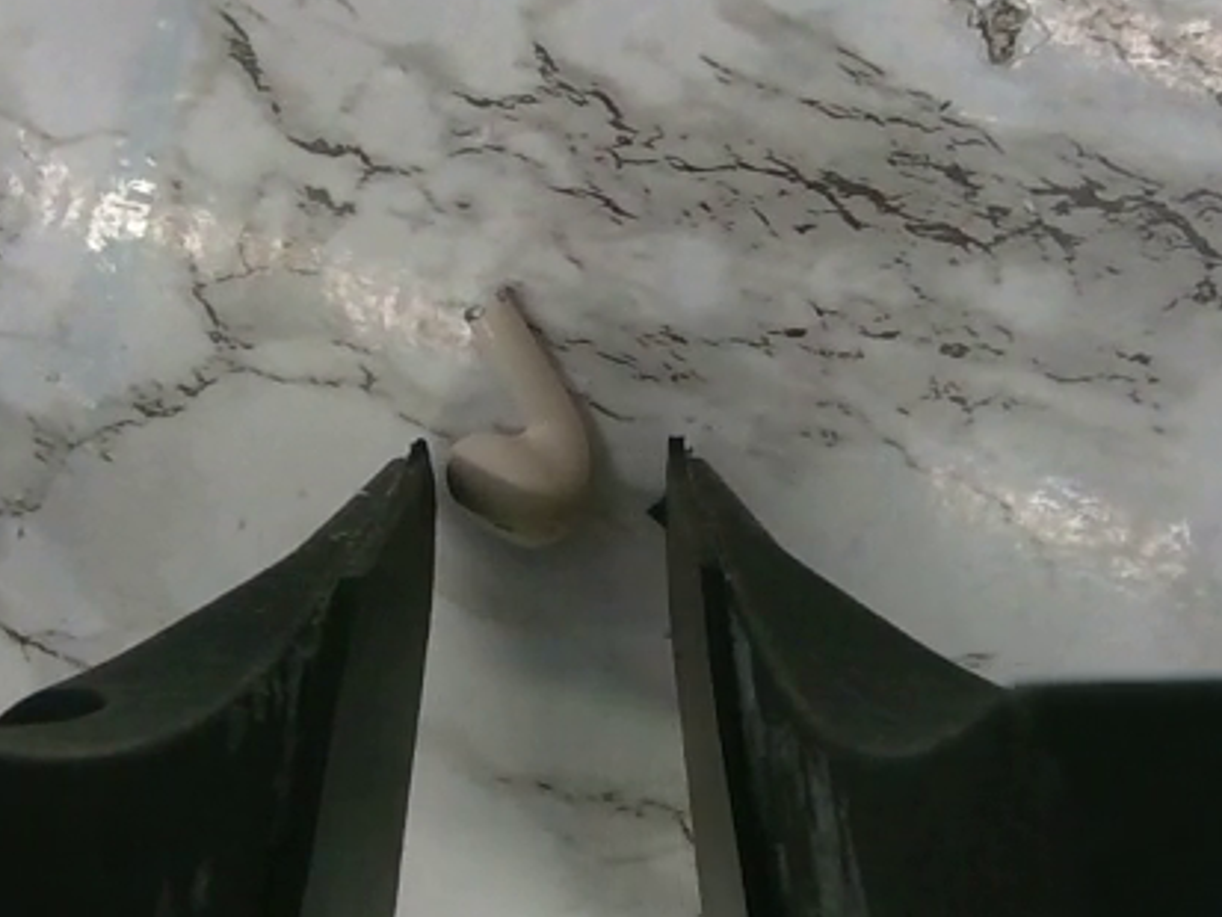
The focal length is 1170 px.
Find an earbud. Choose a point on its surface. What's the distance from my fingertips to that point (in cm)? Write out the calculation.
Where the fingertips would meet: at (549, 491), depth ≈ 14.9 cm
Earbud: at (519, 480), depth ≈ 15.3 cm
Ahead = object depth - fingertip depth = 15.3 - 14.9 = 0.4 cm
Right of the fingertips ≈ -0.4 cm
Down from the fingertips ≈ -0.1 cm
Distance = √(ahead² + right² + down²) = √(0.4² + (-0.4)² + (-0.1)²) = 0.6 cm
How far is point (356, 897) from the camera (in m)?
0.102
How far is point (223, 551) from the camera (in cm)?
16.5
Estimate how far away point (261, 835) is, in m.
0.075
